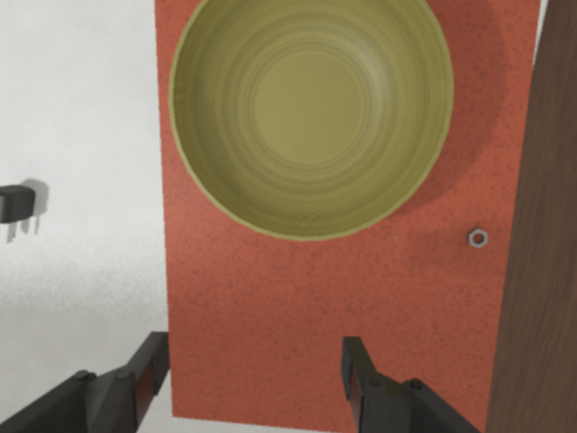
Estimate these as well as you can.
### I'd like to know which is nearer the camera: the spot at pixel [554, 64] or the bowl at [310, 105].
The bowl at [310, 105] is closer.

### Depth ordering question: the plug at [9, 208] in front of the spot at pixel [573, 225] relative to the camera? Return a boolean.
true

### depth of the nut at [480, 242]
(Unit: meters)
0.304 m, roughly.

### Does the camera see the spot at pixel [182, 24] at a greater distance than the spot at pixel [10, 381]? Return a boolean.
false

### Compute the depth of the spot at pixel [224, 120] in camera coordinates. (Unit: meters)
It's about 0.297 m away.

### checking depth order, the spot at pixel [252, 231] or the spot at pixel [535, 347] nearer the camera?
The spot at pixel [252, 231] sits closer.

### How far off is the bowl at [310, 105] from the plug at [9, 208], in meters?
approx 0.249 m

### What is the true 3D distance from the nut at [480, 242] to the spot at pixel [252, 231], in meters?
~0.177 m

